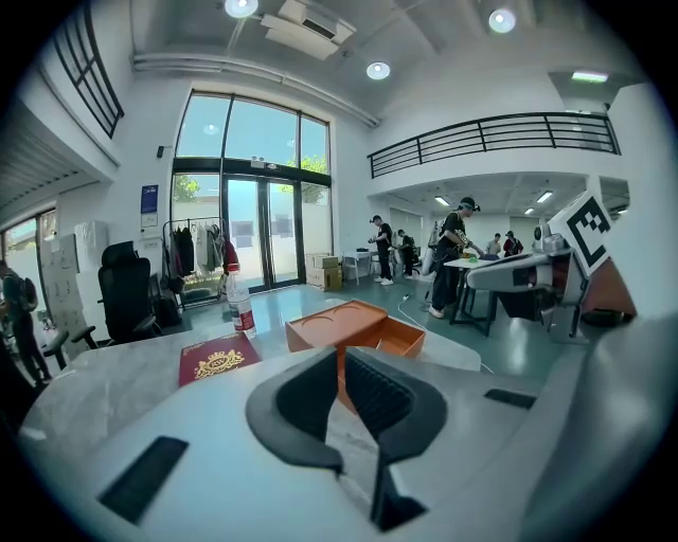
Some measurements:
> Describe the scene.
A gripper with black jaws faces a table holding an orange-brown box, a dark red booklet with a gold emblem and a plastic bottle. Behind it is a bright, high-ceilinged room with tall glass doors, a clothes rack and a railed balcony. Several people are standing or working in the background.
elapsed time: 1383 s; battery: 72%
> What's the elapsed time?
The elapsed time is 1383 s.
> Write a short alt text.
Gripper's view of a table in a bright workshop
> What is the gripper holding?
Nothing, its jaws are empty
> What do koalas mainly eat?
Koalas mainly eat eucalyptus leaves.
> how far apart point [325, 326] and the container at pixel [366, 323]
Reply in plain English.
About 0.10 meters, straight-line.
> How far back from the lens is the container at pixel [366, 323]? Reply in plain English.
0.39 meters or so.
> Let me know the depth of point [275, 160]. Reply in plain English.
That's 2.97 meters.
